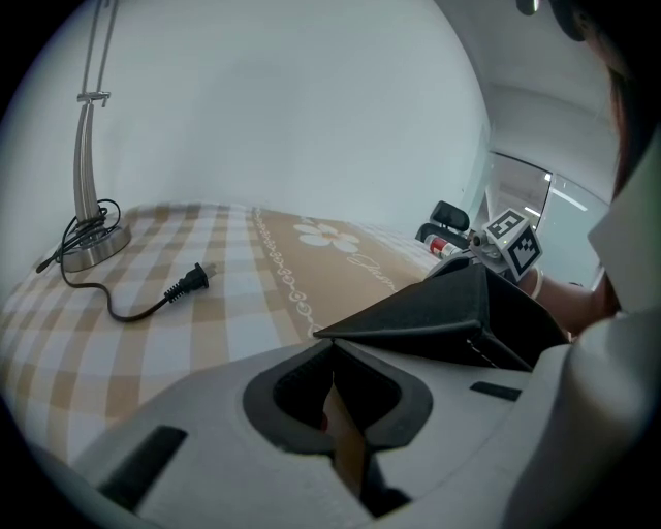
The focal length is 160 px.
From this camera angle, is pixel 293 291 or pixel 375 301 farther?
pixel 375 301

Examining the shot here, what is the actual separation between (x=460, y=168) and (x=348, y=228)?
1.349 m

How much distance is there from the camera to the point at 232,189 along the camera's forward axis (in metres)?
0.356

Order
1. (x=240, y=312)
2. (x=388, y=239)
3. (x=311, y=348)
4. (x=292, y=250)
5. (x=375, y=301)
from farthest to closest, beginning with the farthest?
1. (x=388, y=239)
2. (x=292, y=250)
3. (x=375, y=301)
4. (x=240, y=312)
5. (x=311, y=348)

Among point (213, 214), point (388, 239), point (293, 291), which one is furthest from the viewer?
point (388, 239)

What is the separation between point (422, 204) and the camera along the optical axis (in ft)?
2.907

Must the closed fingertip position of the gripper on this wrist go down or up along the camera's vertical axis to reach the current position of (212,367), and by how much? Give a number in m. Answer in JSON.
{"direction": "down", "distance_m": 0.021}

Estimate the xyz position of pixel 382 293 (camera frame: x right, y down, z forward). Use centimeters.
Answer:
(7.6, 4.6, 22.0)

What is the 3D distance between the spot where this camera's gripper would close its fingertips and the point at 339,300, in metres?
0.076

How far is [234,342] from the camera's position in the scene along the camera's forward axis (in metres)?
0.106

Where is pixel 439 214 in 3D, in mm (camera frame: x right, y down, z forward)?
(840, -373, 1035)

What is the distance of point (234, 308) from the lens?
0.135m

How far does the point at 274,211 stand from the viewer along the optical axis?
0.448 meters

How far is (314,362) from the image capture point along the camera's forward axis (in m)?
0.080

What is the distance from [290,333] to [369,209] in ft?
2.103

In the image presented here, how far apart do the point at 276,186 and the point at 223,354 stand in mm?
442

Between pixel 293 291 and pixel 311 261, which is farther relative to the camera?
pixel 311 261

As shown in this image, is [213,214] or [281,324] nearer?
[281,324]

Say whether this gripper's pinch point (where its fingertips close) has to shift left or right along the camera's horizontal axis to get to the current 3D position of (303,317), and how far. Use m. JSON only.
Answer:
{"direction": "left", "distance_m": 0.036}

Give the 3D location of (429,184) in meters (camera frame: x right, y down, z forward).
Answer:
(0.615, -0.490, 0.821)

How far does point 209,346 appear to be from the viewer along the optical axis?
0.095 m

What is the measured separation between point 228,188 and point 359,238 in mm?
390

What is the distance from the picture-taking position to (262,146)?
13.28 inches

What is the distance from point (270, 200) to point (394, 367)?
481mm

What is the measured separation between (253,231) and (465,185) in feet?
6.316

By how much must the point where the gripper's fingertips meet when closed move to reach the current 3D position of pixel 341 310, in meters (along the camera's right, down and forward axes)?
(0.004, 0.001, 0.062)

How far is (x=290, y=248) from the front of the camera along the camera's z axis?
0.278m
